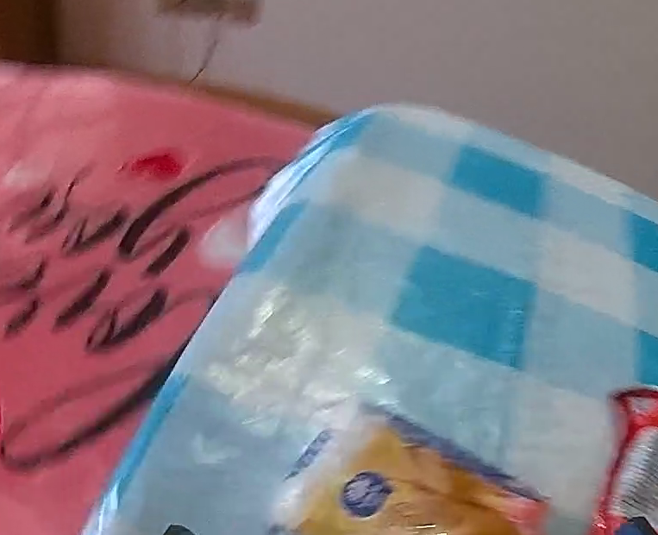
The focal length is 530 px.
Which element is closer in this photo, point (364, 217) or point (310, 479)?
point (310, 479)

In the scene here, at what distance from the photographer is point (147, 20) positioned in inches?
59.25

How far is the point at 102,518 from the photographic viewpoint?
14.1 centimetres

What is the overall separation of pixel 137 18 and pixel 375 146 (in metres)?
1.573

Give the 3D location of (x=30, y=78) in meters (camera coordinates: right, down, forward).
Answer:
(-0.396, -0.268, 0.592)

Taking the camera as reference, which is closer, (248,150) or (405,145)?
(405,145)

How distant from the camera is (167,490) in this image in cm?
15.1

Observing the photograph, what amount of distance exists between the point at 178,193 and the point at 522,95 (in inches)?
42.15

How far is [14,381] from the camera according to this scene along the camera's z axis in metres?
0.294

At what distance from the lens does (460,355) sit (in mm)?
202

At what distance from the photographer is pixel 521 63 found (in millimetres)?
1185

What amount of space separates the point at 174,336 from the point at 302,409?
171mm

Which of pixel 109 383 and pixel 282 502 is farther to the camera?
pixel 109 383

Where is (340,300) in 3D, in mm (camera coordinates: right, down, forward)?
(5, 13, 216)

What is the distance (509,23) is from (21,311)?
1195mm

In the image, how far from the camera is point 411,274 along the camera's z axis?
0.762ft

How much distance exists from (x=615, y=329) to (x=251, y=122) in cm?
41.4

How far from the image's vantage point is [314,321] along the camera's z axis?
207mm

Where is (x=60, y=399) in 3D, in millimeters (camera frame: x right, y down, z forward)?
(-167, 71, 288)

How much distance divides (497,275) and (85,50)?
1.899 meters

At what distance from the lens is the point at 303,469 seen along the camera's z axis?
0.158 metres

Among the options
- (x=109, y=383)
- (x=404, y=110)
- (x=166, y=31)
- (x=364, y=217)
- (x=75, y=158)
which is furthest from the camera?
(x=166, y=31)

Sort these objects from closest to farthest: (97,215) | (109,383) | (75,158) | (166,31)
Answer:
(109,383) < (97,215) < (75,158) < (166,31)
